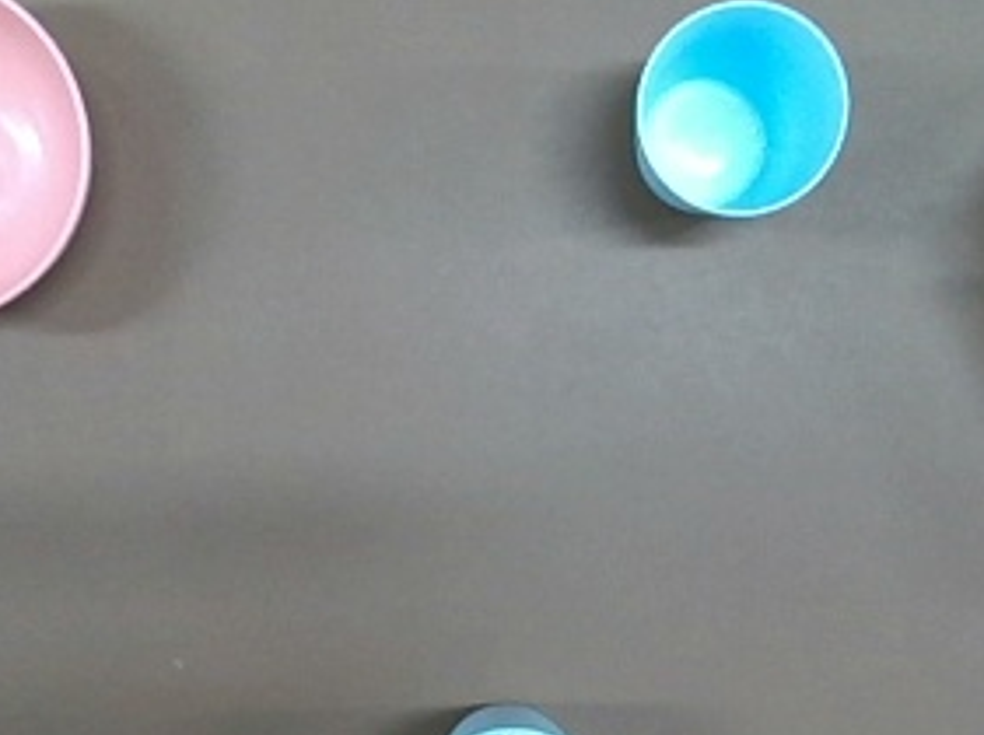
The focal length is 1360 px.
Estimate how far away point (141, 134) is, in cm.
57.2
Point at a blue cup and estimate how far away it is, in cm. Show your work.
Position in the image: (747, 92)
Endpoints: (742, 1), (742, 215)
Size in pixels = 215 - 1 = 214 px
True size ≈ 8.3 cm
Depth = focal length · true size / size in pixels = 1360 · 8.3 / 214 = 52.7 cm
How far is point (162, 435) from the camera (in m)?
0.589
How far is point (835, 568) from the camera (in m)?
0.593
